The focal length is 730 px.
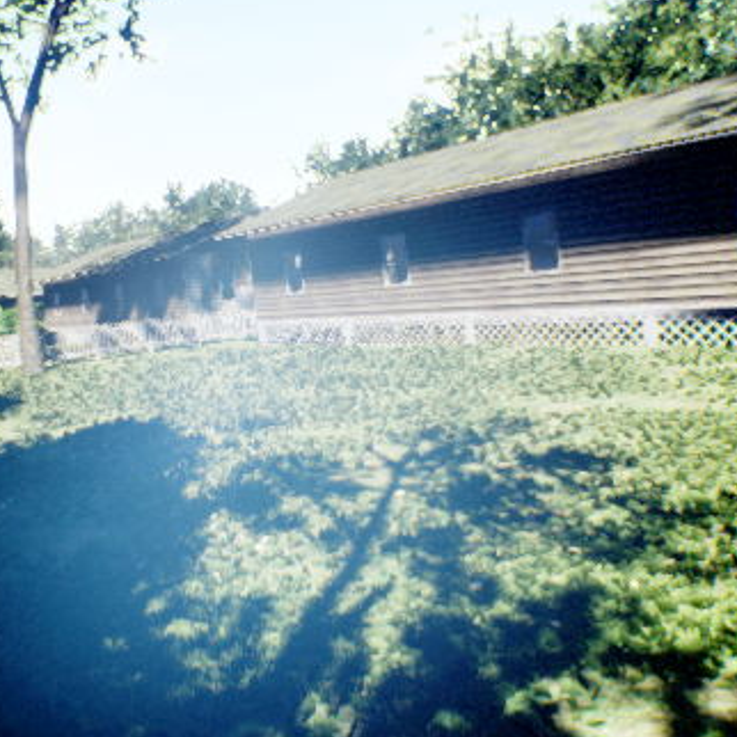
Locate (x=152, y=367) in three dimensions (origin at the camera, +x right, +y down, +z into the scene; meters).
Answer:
(-6.77, -0.03, 22.13)

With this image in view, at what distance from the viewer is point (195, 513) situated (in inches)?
290

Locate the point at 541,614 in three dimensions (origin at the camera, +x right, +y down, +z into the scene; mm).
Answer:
(1011, 1488, 4859)

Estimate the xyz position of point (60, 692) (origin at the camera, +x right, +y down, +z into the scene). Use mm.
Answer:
(-1711, 1796, 3963)

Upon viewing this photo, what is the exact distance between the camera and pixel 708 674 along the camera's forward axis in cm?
420

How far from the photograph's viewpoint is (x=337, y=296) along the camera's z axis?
2519 cm

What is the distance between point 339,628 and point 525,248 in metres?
16.5

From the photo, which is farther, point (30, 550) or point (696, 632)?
point (30, 550)

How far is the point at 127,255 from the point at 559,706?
134ft

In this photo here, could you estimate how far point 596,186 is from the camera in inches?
721

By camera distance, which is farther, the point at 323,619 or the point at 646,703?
the point at 323,619

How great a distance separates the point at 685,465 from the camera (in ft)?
28.0

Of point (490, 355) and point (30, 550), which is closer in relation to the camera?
point (30, 550)

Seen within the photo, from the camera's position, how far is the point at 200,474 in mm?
8959

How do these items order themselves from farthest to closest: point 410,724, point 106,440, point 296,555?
point 106,440, point 296,555, point 410,724

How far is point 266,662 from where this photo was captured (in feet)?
14.5

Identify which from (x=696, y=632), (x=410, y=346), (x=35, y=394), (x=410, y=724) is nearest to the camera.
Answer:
(x=410, y=724)

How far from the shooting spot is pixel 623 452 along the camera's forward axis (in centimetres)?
908

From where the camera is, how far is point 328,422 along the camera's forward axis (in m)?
11.9

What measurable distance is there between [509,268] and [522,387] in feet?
24.0

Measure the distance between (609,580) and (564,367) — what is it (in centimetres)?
1100

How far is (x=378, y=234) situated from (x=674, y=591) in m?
19.2

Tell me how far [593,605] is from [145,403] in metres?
11.7
